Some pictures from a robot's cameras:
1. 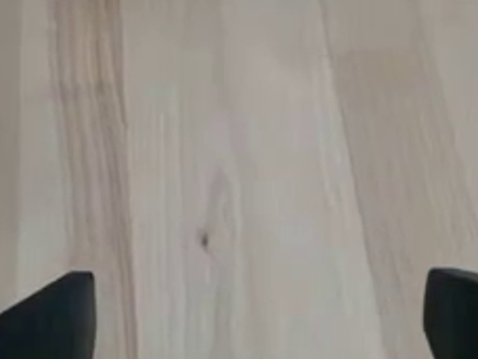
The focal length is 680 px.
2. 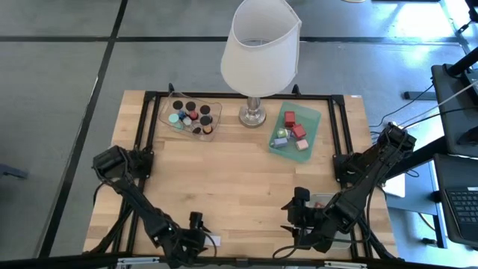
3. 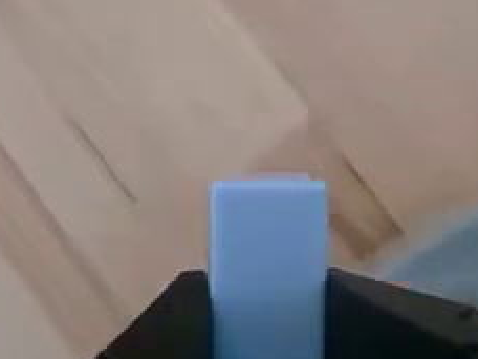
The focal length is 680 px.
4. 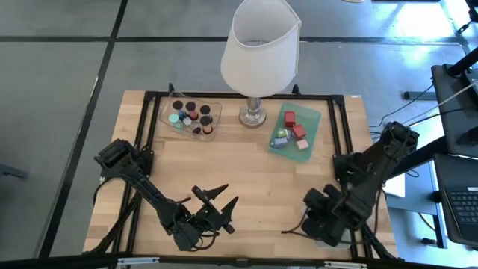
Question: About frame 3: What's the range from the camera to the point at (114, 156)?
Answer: 9.4 inches

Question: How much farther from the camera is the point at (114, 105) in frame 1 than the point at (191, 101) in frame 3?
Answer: 2.5 inches

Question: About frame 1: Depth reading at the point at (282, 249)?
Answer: 10.9 inches

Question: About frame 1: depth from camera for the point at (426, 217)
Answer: 11.2 inches

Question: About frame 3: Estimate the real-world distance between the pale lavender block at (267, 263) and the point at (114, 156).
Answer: 6.0 inches

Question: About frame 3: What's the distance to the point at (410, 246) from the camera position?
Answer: 9.1 inches

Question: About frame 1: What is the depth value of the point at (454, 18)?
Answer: 12.7 inches

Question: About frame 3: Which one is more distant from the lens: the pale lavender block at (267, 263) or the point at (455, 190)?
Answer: The point at (455, 190)

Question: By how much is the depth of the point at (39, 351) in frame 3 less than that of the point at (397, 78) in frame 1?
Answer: 2.6 inches

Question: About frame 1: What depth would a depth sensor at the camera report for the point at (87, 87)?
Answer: 12.0 inches

